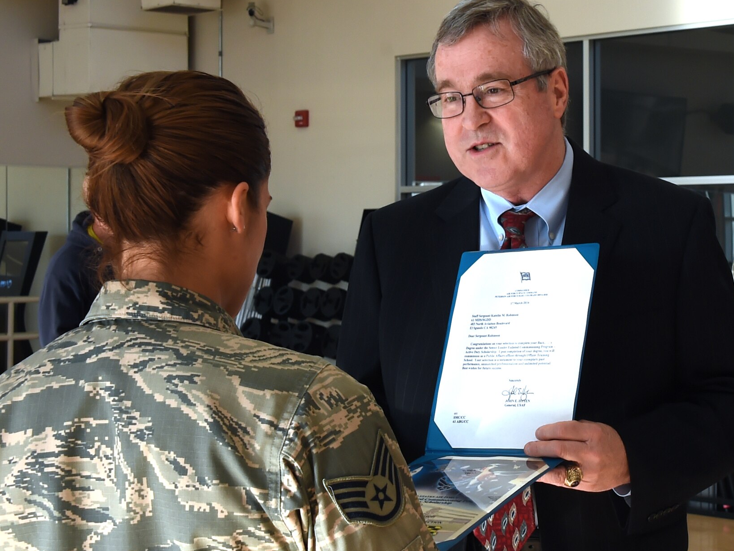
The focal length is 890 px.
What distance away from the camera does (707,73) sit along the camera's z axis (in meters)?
6.18

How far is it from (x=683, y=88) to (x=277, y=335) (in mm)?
3804

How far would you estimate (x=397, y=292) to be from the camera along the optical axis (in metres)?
1.78

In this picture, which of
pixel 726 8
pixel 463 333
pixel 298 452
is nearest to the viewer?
pixel 298 452

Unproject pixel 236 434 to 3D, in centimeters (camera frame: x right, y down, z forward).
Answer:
(-14, 17, 96)

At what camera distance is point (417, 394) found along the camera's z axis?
168 centimetres

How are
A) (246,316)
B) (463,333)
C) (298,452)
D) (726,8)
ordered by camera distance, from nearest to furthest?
(298,452), (463,333), (726,8), (246,316)

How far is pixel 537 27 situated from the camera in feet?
5.61

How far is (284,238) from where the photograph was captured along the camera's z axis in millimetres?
8008

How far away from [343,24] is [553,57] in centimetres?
640

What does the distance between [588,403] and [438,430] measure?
330mm

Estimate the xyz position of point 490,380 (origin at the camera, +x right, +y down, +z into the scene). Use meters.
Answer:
(0.19, 0.17, 1.40)

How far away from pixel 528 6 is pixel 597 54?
526cm

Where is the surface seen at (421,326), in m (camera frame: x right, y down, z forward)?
(0.10, 0.10, 1.72)

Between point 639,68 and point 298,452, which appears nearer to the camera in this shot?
point 298,452

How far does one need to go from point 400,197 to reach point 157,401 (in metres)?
6.64

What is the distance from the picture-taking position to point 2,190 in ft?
26.7

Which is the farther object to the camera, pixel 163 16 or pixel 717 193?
pixel 163 16

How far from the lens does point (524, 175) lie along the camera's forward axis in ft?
5.55

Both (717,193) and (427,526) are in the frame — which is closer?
(427,526)

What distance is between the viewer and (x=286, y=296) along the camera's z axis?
771 centimetres

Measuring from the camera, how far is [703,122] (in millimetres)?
6229

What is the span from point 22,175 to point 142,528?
7.91m
